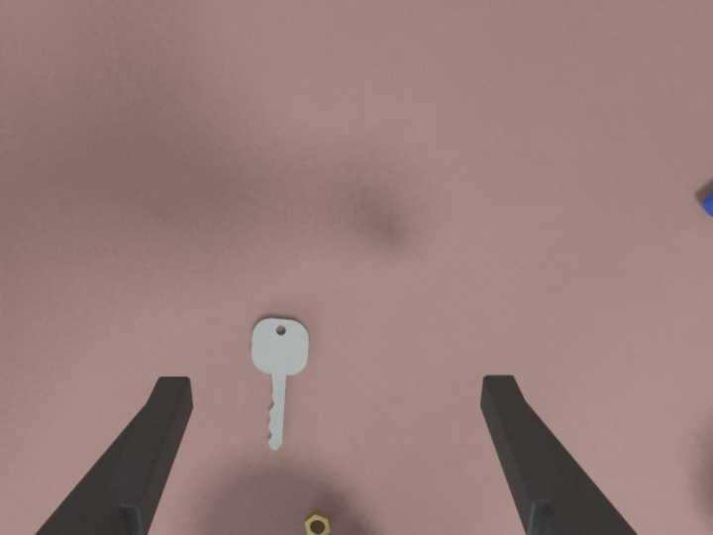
In camera coordinates, the nut located at <318, 516> has a depth of 245 millimetres.
In camera coordinates, the key located at <279, 363> has a depth of 239 millimetres.
In camera coordinates, the spot at pixel <402, 95> has a depth of 225 millimetres.
